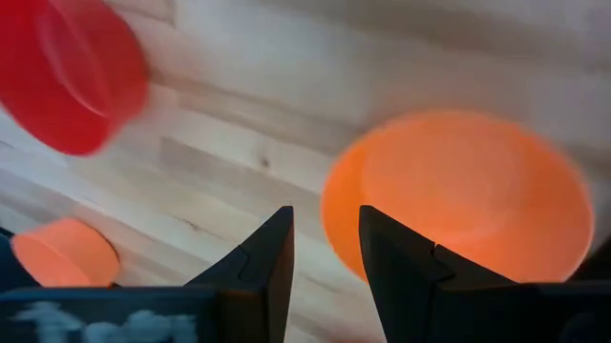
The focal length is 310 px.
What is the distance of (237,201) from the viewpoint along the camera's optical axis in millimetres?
253

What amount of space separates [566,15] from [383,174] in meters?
0.111

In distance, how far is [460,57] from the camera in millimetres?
147

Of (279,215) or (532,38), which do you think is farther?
(532,38)

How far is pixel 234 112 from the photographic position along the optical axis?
210mm

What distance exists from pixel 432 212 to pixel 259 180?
0.122 meters

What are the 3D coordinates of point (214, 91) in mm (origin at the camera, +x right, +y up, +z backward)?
(-60, 53, -208)

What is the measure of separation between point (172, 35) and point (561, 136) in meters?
0.225

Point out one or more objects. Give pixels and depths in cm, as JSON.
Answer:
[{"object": "orange bowl", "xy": [462, 194], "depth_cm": 18.0}]

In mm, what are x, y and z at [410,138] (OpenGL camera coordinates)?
(60, 18, -175)

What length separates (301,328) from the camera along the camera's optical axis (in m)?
0.318

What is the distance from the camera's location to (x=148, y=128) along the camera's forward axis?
24.7 centimetres

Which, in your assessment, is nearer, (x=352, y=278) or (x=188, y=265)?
(x=352, y=278)

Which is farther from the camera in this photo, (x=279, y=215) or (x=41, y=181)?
(x=41, y=181)

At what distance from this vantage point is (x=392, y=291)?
0.078 metres

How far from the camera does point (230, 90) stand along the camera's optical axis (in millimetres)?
202

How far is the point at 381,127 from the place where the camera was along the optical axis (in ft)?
0.584

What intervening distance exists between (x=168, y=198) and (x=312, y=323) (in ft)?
0.603
